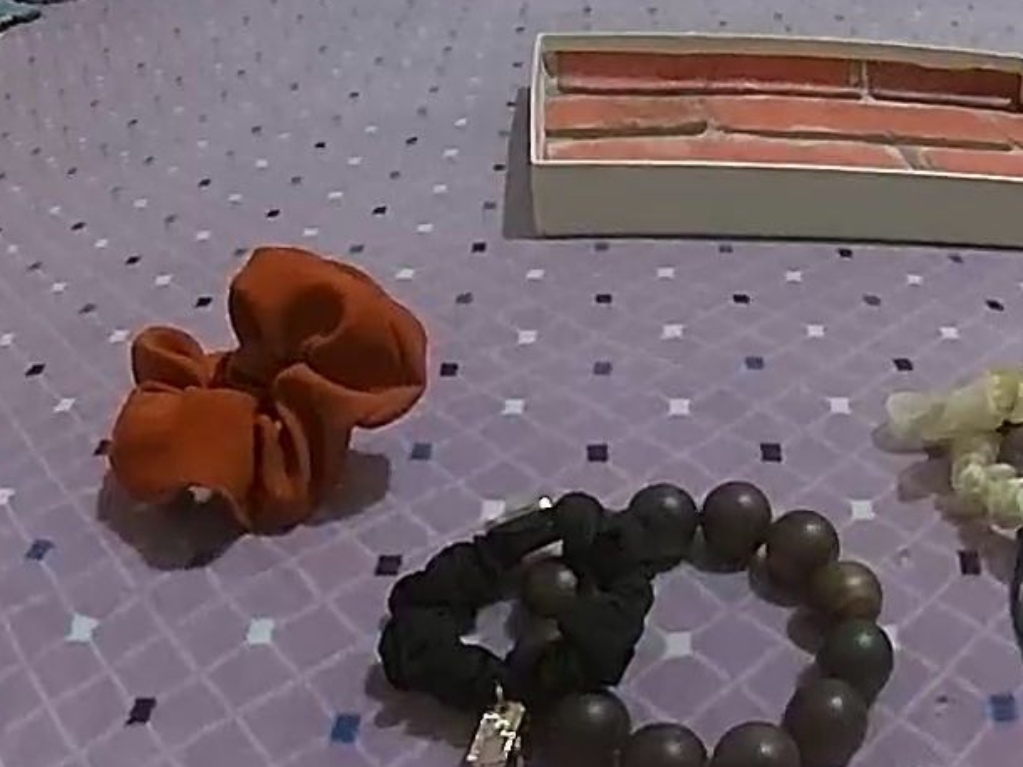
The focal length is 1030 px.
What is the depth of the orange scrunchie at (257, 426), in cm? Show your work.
Actual size ≈ 8.5 cm
Opposite edges: (152, 501), (364, 275)
Size in pixels = sqrt((364 - 152)^2 + (501 - 275)^2) = 310 px
Distance = focal length * actual size / size in pixels = 1030 * 8.5 / 310 = 28.2 cm
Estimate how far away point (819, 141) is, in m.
0.516
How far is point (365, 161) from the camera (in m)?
0.542
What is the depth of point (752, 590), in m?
0.256
